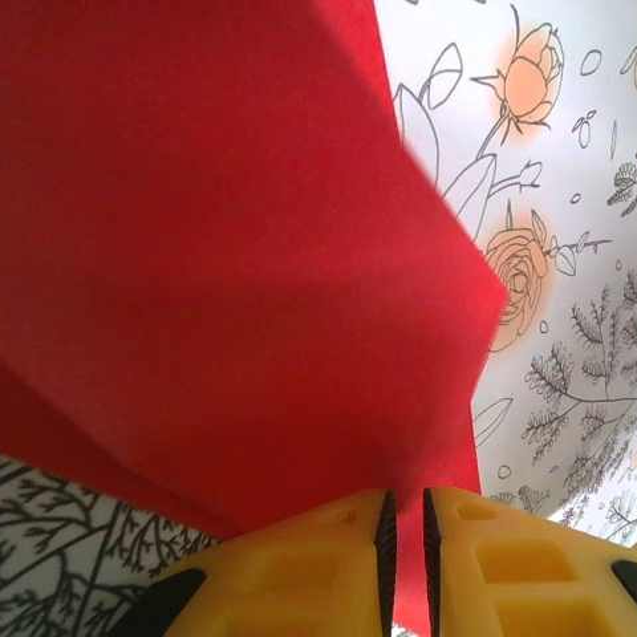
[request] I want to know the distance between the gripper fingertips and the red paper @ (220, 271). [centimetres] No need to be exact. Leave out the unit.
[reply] 6
